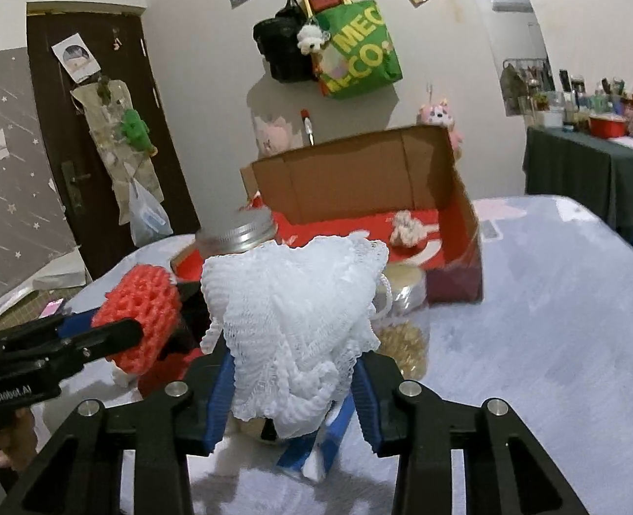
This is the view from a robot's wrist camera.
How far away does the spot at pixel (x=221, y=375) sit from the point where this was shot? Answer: ~3.2 in.
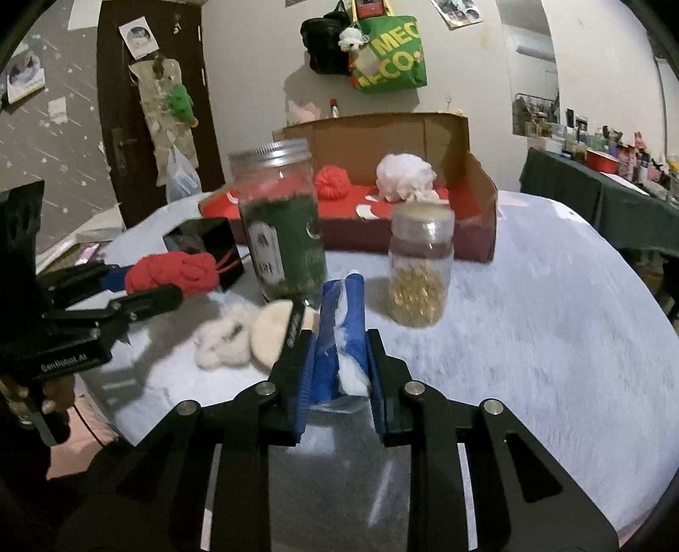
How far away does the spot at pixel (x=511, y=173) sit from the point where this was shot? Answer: ~41.7 in.
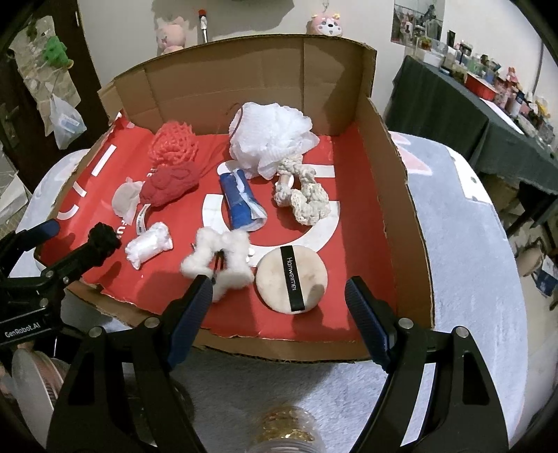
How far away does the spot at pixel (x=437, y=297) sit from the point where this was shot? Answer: ~5.8 in.
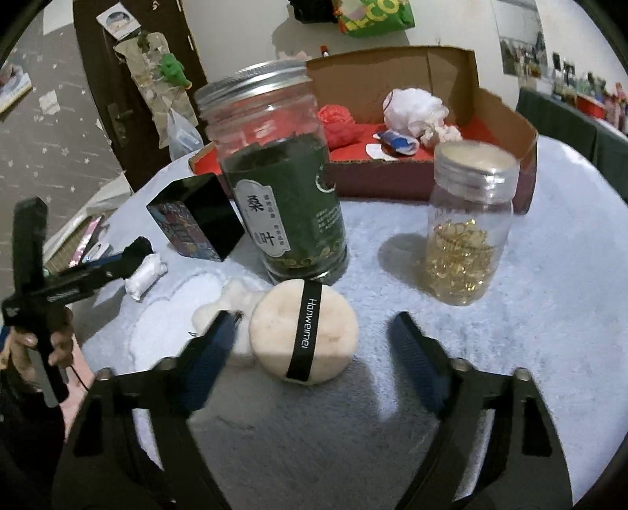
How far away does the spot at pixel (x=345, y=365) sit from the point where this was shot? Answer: ~4.1 in.
